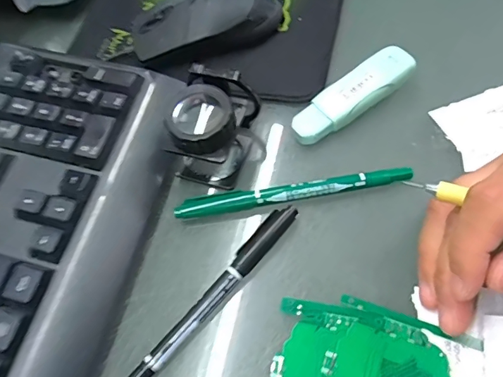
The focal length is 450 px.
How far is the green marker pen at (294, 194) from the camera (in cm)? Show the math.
Edges: (174, 210), (413, 176)
Real size across the line of sight ≈ 14.2 cm
Size in the image = √((413 − 174)² + (210 − 176)²) = 241 px
Depth = focal length × real size ÷ size in the image = 450 × 14.2 ÷ 241 = 26.5 cm
